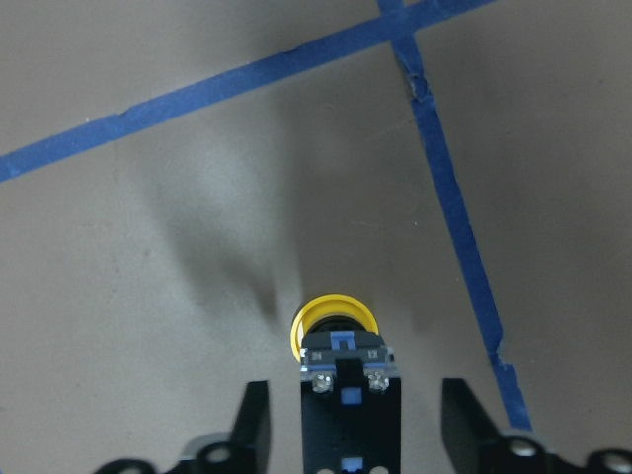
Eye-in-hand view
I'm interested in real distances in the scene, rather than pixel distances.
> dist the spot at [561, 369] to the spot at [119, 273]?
That's roughly 20.9 cm.
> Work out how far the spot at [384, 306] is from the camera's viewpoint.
20.9 cm.
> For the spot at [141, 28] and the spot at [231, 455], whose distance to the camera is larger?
The spot at [141, 28] is more distant.
